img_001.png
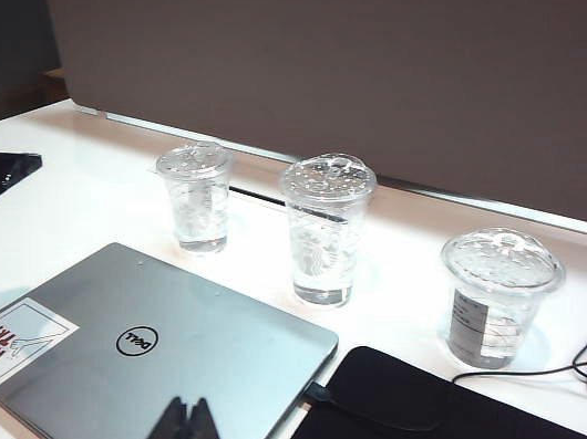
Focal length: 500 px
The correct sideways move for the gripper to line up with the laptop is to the left.
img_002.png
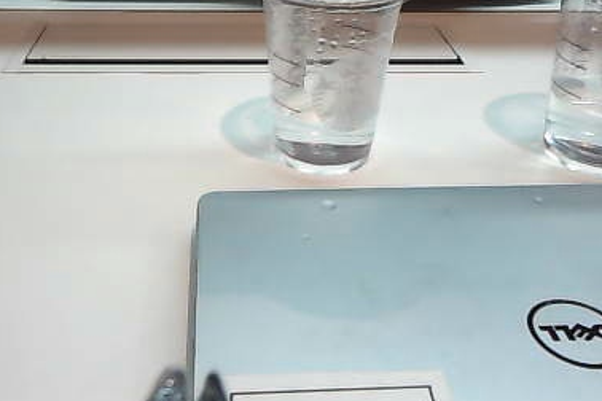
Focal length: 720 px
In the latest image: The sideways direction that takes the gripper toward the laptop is right.
